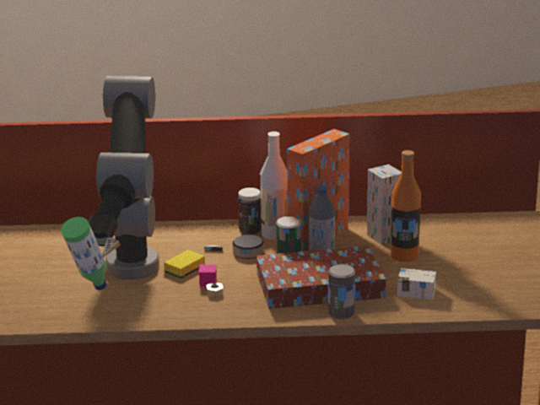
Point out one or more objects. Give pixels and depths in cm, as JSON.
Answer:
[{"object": "box", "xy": [316, 171], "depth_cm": 343.8}, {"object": "bottle", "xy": [406, 213], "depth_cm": 336.7}]

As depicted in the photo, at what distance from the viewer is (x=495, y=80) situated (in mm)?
7484

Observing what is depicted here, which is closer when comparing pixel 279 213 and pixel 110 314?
pixel 110 314

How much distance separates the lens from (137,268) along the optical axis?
131.64 inches

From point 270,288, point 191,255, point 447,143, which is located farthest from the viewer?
point 447,143

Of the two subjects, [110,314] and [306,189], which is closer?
[110,314]

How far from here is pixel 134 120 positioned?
3.180m

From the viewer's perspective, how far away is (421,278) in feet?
10.599

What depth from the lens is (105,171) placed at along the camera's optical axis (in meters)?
3.018

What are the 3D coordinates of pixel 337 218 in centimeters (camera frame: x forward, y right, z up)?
(356.7, 19.0, -4.4)

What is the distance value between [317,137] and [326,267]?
0.391 metres

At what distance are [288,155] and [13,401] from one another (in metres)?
1.332

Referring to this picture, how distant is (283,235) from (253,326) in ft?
1.091

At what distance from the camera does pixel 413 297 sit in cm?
324.2

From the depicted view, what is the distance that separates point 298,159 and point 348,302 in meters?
0.459

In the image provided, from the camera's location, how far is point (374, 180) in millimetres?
3480

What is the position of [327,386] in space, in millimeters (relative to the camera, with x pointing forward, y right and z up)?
(4097, 185, -588)

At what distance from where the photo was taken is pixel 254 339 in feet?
13.179
